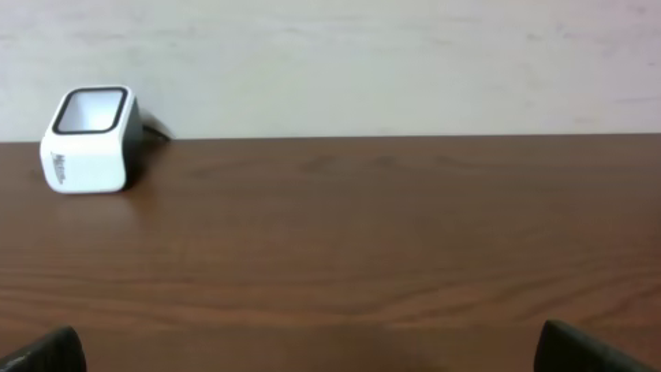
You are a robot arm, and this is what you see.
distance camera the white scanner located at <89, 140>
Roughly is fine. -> 0.45 meters
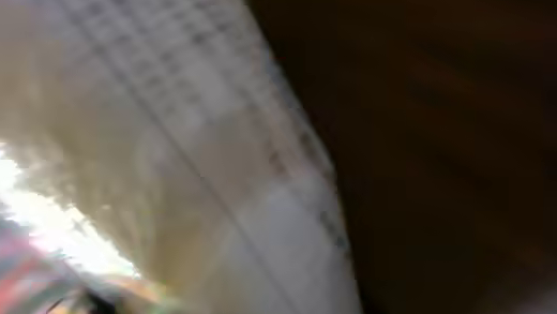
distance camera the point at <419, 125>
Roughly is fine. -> 0.10 meters
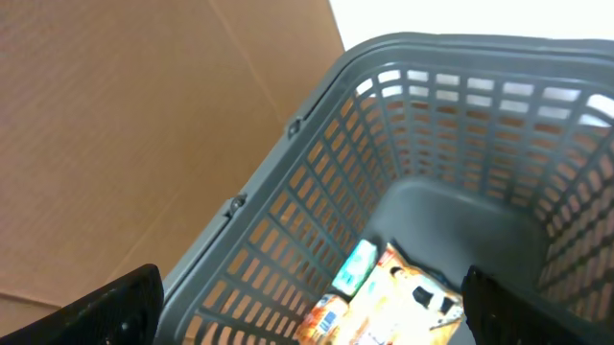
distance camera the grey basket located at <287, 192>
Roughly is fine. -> 0.34 meters
